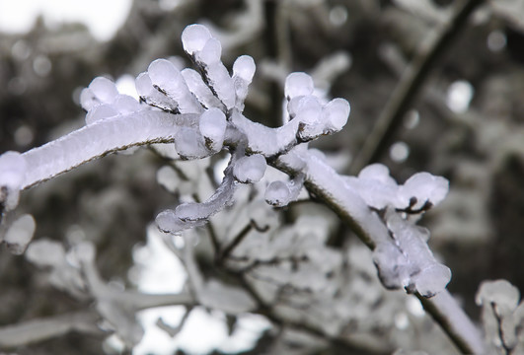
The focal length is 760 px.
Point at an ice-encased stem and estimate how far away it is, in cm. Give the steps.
Location: (102, 142)
Opposite edges: (29, 166), (196, 114)
Span in the image = √((196 - 29)² + (166 - 114)²) = 175 px
Real span ≈ 6.3 cm
Distance = focal length · real span / span in the image = 760 · 6.3 / 175 = 27.4 cm
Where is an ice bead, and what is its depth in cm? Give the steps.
Location: (173, 85)
Opposite edges: (153, 61), (196, 112)
Span in the image = √((196 - 153)² + (112 - 61)²) = 67 px
Real span ≈ 2.5 cm
Distance = focal length · real span / span in the image = 760 · 2.5 / 67 = 28.4 cm
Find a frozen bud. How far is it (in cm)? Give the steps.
Location: (213, 128)
Opposite edges: (212, 108), (214, 150)
Span in the image = √((214 - 212)² + (150 - 108)²) = 42 px
Real span ≈ 1.5 cm
Distance = focal length · real span / span in the image = 760 · 1.5 / 42 = 27.1 cm
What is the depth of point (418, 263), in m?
0.303
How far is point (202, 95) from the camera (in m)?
0.295
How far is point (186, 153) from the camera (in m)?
0.280
